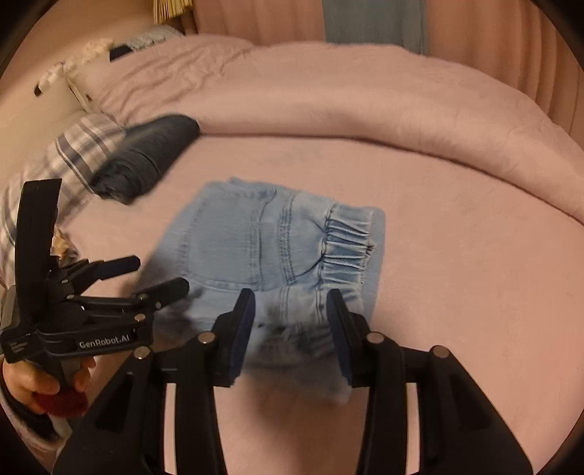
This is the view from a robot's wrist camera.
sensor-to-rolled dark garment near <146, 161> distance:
33.4 cm
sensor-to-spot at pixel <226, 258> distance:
21.4 cm
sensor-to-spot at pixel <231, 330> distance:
8.9 cm
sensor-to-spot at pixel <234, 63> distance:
64.9 cm
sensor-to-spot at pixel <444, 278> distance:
17.8 cm
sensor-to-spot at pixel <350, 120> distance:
29.9 cm
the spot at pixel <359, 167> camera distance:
28.2 cm
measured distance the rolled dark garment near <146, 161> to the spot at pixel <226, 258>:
28.8 cm
